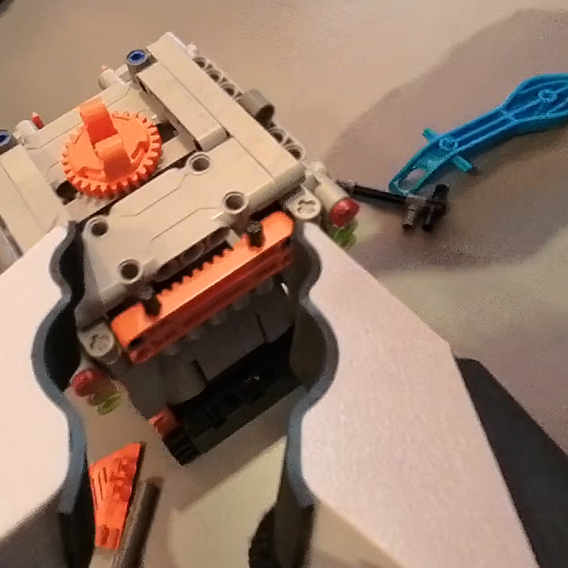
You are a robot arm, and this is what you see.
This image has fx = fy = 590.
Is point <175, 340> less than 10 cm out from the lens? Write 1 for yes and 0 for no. 0
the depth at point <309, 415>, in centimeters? Looks like 8 cm.
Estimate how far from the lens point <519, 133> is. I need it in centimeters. The camera is 28 cm from point <519, 133>.
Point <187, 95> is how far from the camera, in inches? 7 in or so.
